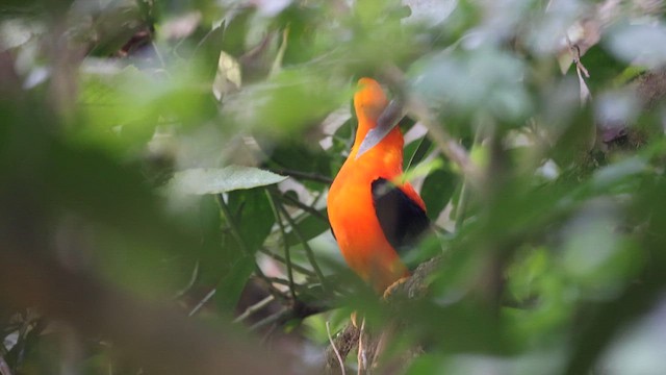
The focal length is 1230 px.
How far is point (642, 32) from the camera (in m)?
1.119
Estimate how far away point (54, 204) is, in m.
0.682
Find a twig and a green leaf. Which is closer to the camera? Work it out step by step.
Twig: pixel (284, 242), depth ≈ 159.6 cm
Green leaf: pixel (221, 179), depth ≈ 118.3 cm
Depths: 118.3 < 159.6
Answer: green leaf
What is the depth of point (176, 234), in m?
0.691
